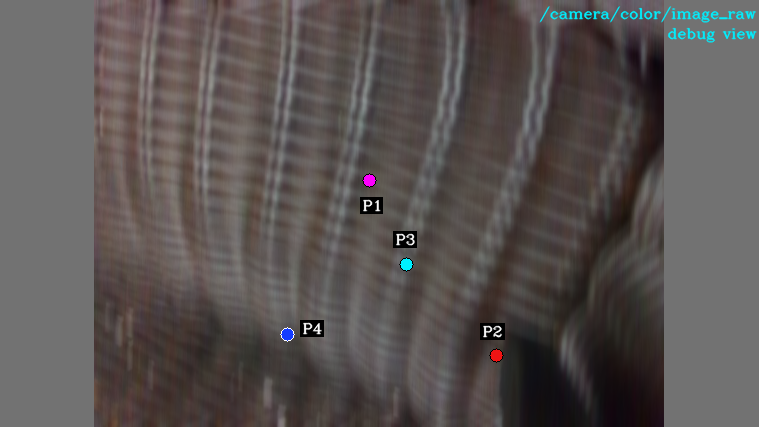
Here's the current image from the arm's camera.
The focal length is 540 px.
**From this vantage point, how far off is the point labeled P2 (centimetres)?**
17.8

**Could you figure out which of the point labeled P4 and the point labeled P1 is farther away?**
point labeled P4

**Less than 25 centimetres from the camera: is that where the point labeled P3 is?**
yep

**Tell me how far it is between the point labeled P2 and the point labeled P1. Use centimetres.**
7.1

